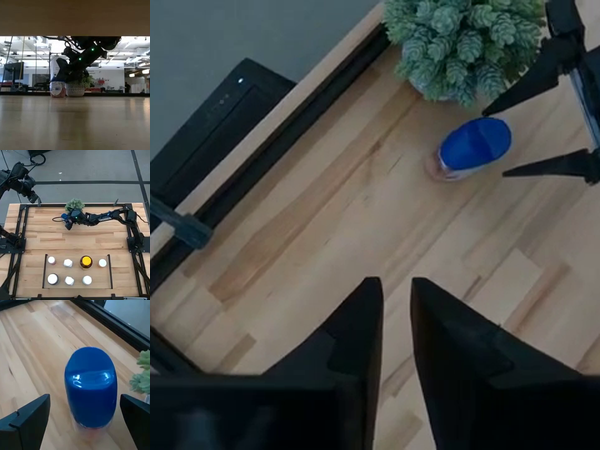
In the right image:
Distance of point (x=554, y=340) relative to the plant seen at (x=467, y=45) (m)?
roughly 0.320 m
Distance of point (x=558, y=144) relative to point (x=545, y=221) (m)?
roughly 0.092 m
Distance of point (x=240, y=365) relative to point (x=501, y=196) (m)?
roughly 0.328 m
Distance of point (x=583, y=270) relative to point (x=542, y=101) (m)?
roughly 0.198 m
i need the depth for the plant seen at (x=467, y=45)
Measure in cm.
roughly 33.2 cm
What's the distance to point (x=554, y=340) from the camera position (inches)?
roughly 17.5 in
